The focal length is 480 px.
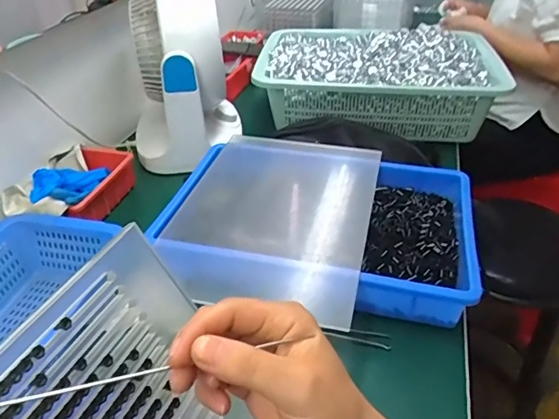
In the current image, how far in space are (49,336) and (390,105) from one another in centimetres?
68.2

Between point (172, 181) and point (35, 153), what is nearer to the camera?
point (35, 153)

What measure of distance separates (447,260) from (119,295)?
0.40m

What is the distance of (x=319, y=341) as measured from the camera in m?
0.26

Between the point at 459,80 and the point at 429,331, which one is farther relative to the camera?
the point at 459,80

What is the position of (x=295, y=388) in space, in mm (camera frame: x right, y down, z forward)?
(8, 86, 230)

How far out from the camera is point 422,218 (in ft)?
1.93

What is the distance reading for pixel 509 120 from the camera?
4.117ft

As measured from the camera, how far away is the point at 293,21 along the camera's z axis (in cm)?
141.2

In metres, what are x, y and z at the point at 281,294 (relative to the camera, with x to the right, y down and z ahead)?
(0.003, 0.090, 0.506)

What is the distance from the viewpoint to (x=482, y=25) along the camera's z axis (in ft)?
3.92

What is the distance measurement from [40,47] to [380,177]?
522 millimetres

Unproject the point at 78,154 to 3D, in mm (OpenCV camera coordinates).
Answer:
(-305, -83, 726)

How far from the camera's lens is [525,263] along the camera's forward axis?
2.902 feet

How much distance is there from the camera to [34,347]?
229mm

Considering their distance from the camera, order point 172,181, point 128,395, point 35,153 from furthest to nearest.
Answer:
point 172,181 → point 35,153 → point 128,395

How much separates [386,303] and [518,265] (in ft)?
1.62

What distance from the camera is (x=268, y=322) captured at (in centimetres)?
25.3

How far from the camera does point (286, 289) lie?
50.4cm

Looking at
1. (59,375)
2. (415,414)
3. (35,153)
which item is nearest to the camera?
(59,375)

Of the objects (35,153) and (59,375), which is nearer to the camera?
(59,375)

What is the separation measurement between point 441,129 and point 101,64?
1.934 feet

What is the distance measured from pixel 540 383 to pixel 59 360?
1.48 m
